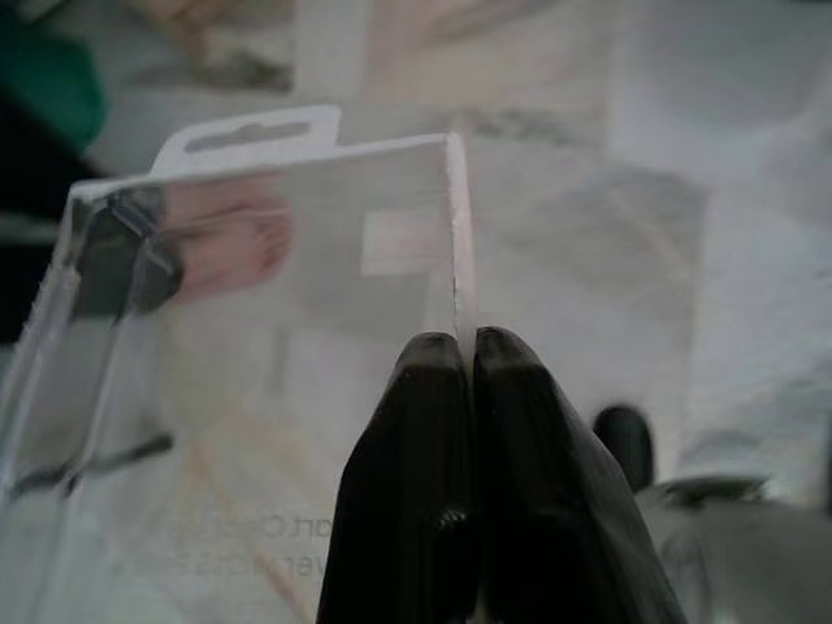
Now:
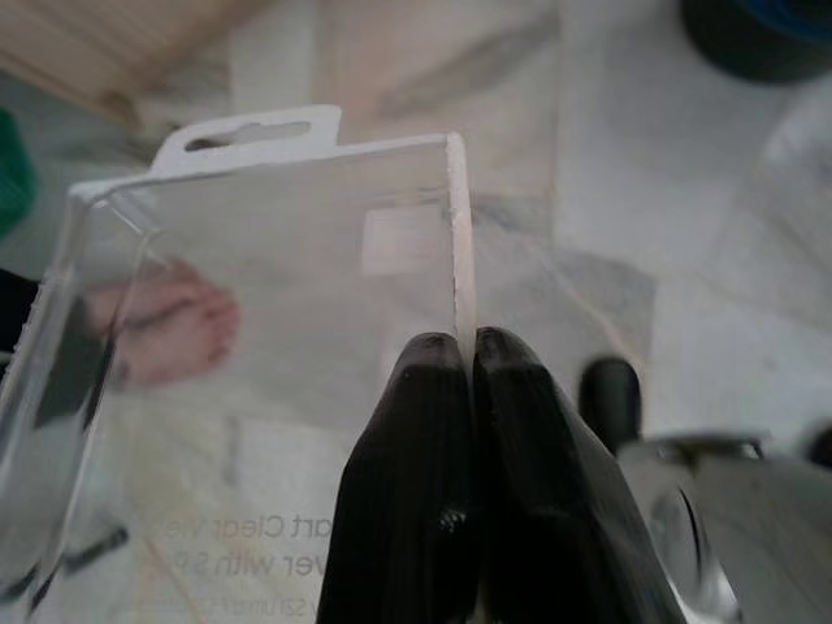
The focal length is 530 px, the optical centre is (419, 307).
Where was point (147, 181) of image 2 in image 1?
moved
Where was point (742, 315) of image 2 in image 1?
[789, 226]
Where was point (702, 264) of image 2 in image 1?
[750, 178]
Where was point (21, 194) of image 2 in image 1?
[89, 114]
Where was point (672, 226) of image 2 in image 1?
[721, 142]
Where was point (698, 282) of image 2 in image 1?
[746, 195]
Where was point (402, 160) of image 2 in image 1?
moved
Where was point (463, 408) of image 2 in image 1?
on the gripper
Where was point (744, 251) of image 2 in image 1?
[792, 166]
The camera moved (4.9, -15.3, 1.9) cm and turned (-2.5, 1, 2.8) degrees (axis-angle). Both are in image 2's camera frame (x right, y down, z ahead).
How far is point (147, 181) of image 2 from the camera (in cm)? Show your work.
In image 1: it moved, so can't triangulate
Depth by eye: about 14.4 cm
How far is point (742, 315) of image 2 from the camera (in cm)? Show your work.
In image 1: (789, 226)
Lens distortion: small
Corrected for the turn = (789, 226) rotated by (2.5, -1, -2.8) degrees = (773, 186)
Parallax in y = 186 - 315 = -129 px
Pixels from centre = 186 - 307 = -121 px
Depth = (focal length * move down - pixels from centre * move ahead) / parallax = (530 * (-15.3) - (-121) * 1.9) / (-129) = (-8109 - (-229.9)) / (-129) = -7879.1 / (-129) = 61.1 cm
